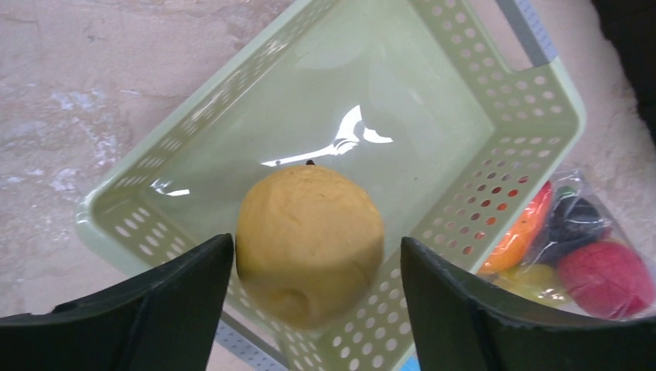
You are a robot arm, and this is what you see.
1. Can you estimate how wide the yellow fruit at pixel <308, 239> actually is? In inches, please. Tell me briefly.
Probably around 2.6 inches.
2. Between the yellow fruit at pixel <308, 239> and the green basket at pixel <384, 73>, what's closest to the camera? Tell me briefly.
The yellow fruit, by the look of it.
